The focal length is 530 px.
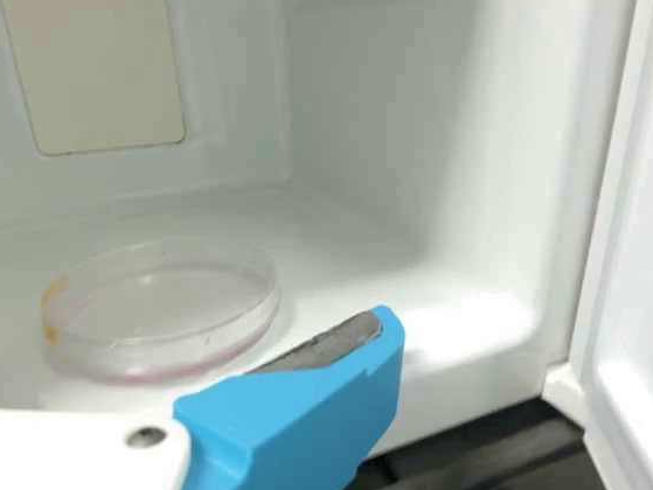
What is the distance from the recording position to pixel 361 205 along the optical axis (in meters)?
0.34

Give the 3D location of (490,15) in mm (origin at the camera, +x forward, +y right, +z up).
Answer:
(213, 65, 91)

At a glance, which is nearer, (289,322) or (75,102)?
(289,322)

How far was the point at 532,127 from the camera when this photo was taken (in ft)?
0.66

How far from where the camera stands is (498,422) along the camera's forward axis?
0.22m

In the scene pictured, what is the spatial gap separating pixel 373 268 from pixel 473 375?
91 millimetres

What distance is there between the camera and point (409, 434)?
0.673 ft

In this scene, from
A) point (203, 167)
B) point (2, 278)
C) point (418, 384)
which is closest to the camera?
point (418, 384)

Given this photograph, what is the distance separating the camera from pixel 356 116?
13.00 inches

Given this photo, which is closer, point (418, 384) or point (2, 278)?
point (418, 384)

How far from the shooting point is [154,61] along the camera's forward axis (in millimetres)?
372

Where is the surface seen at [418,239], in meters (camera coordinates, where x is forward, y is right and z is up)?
(0.285, 0.050, 0.003)

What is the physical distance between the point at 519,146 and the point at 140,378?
167mm

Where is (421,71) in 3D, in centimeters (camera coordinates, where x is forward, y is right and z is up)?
(26.2, 4.6, 8.5)

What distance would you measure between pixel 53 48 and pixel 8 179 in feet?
0.32

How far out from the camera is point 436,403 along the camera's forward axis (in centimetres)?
20.4

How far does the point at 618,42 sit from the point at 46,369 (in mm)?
237

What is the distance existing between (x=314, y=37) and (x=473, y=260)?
0.20 meters

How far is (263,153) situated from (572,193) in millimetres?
273

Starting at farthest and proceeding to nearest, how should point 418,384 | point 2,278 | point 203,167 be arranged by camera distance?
point 203,167, point 2,278, point 418,384

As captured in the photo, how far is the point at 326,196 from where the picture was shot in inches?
15.37

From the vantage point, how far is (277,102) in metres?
0.41

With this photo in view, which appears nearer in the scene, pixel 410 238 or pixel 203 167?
pixel 410 238
